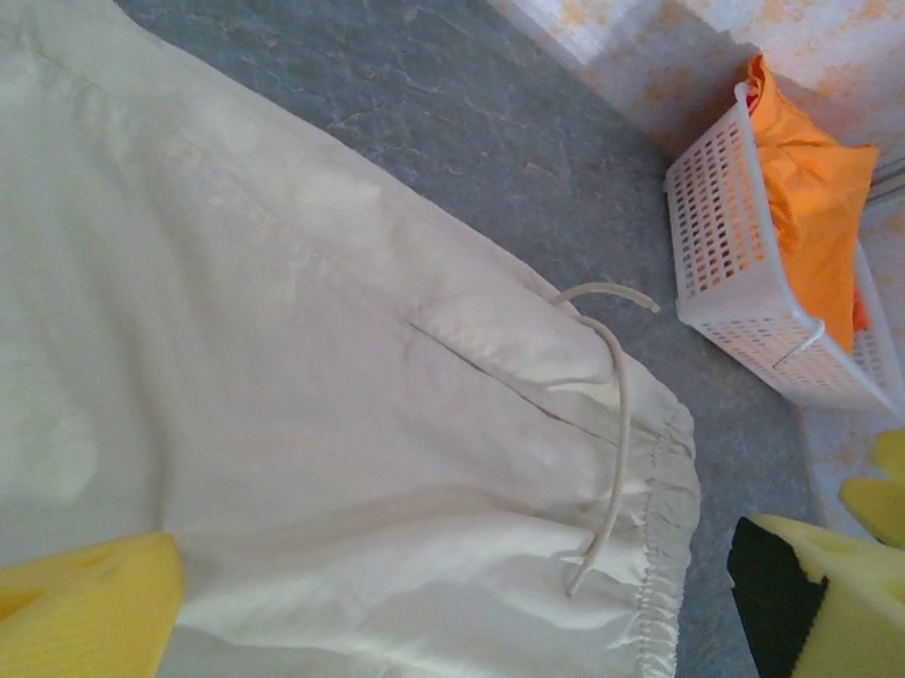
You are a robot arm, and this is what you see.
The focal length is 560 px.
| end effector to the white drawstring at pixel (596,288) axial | 26.0 centimeters |
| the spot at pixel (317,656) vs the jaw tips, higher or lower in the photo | lower |
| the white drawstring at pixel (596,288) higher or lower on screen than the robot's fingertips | higher |
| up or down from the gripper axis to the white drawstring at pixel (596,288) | down |
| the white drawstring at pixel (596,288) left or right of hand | right |
